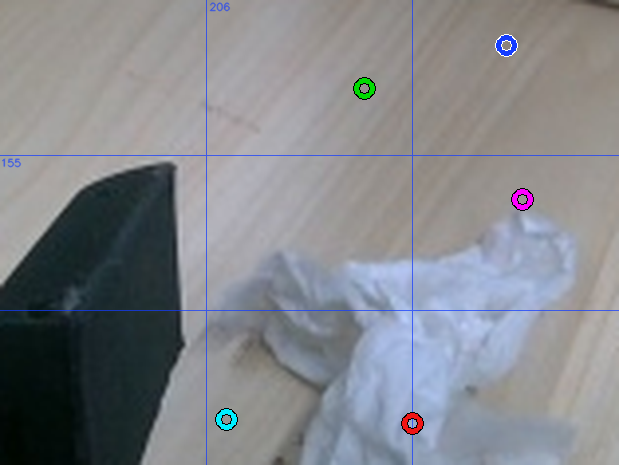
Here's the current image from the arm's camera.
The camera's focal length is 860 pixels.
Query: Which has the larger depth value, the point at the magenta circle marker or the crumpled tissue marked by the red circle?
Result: the point at the magenta circle marker
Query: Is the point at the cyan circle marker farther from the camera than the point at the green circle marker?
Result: no
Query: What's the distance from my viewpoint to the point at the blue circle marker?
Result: 23.2 centimeters
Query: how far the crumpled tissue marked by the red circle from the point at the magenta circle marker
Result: 8.9 centimeters
